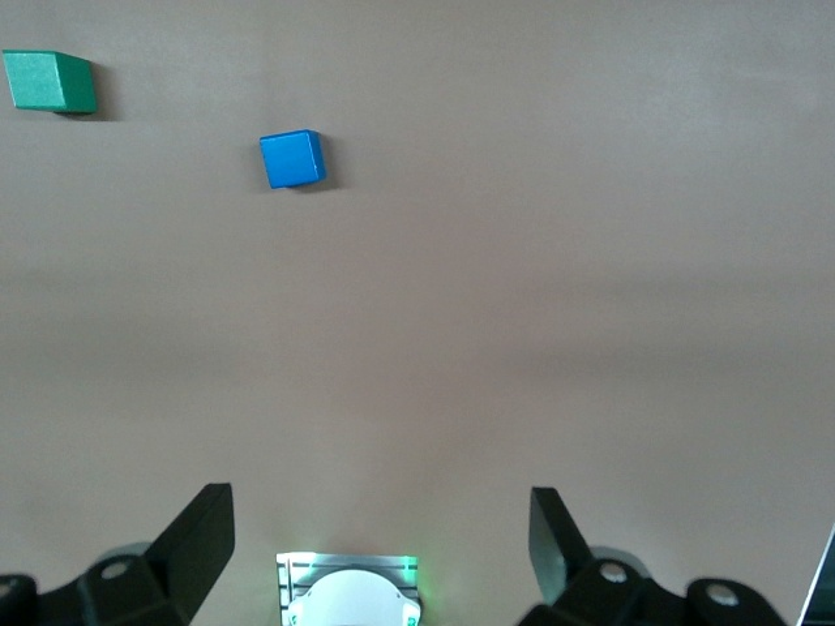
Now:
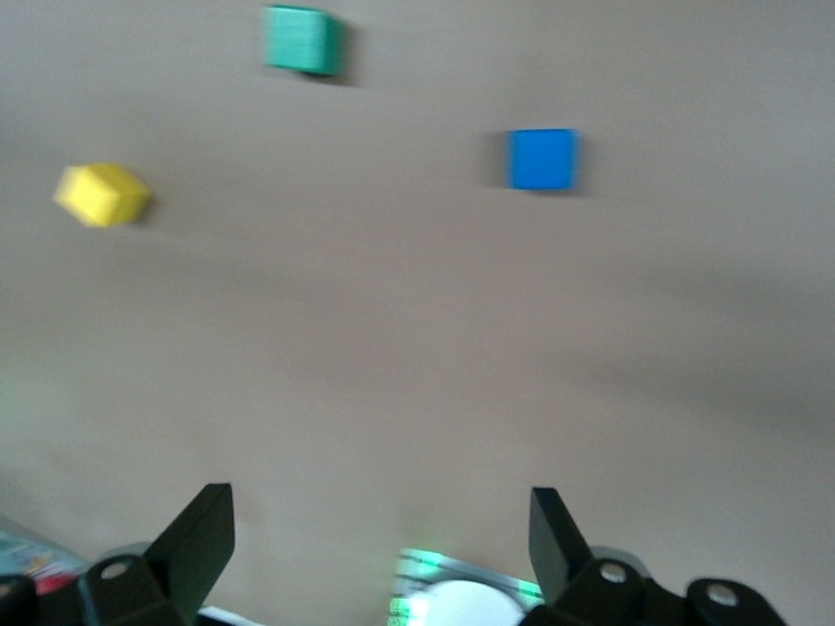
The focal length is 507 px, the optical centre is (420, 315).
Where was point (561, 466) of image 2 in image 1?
[393, 435]
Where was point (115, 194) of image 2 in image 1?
out of view
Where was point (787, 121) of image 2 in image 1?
[483, 101]
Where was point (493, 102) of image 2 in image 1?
[245, 117]
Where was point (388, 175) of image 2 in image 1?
[166, 197]
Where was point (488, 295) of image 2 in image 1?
[286, 290]
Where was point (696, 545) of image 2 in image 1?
[524, 477]
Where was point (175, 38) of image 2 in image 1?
out of view
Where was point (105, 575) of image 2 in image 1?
on the gripper
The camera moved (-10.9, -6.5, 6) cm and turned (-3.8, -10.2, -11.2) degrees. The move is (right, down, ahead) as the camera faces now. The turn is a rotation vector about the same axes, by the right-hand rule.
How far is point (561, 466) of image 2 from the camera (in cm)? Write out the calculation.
In image 1: (393, 435)
Lens distortion: small
With the camera's turn undone = (393, 435) rotated by (3.8, 10.2, 11.2) degrees = (463, 402)
Parallax in x = 463 - 561 = -98 px
Pixels from centre = 463 - 420 = 43 px
Depth = (focal length * move right - pixels from centre * move ahead) / parallax = (507 * (-10.9) - 43 * 6) / (-98) = (-5526.3 - 258) / (-98) = -5784.3 / (-98) = 59.0 cm
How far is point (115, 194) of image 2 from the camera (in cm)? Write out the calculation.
In image 1: out of view, so can't triangulate
Depth ≈ 53.5 cm
